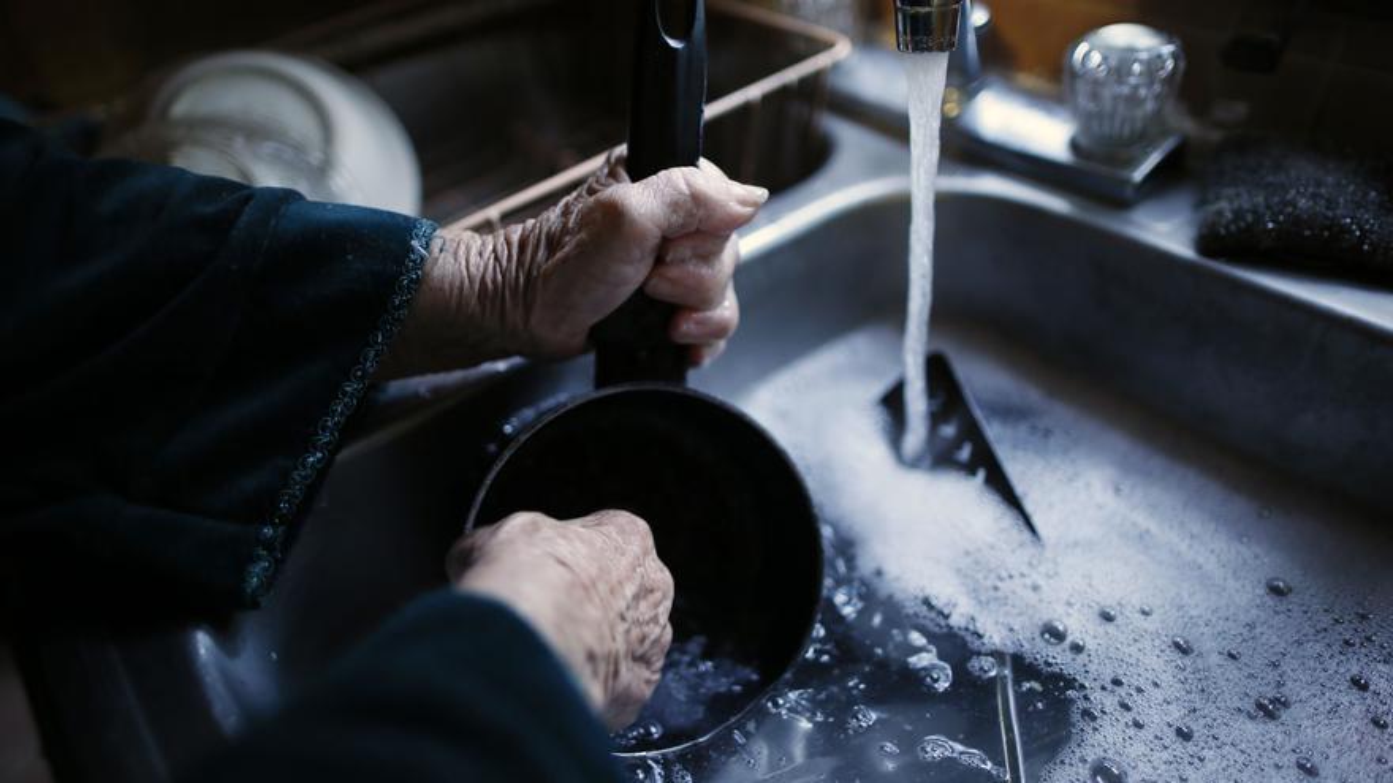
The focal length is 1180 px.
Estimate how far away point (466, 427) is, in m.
0.452
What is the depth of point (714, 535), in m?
0.441
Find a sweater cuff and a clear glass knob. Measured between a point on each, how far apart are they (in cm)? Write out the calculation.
Sweater cuff: pixel (360, 372), depth ≈ 39.0 cm
Clear glass knob: pixel (1121, 86), depth ≈ 50.1 cm
Gap in the image plane ≈ 31.7 cm
Depth gap = 50.1 - 39.0 = 11.1 cm
Total distance = √(gap in the image plane² + depth gap²) = √(31.7² + 11.1²) = 33.6 cm
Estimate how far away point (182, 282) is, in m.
0.375
